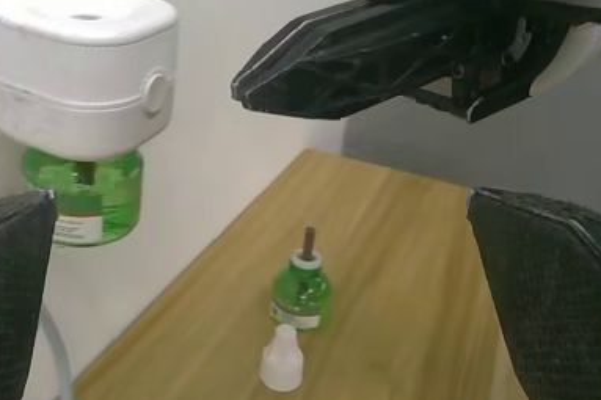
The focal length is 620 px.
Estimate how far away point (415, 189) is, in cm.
64.5
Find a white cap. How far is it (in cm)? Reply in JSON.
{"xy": [283, 363], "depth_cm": 38.8}
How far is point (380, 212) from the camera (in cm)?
60.2
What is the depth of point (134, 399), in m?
0.382
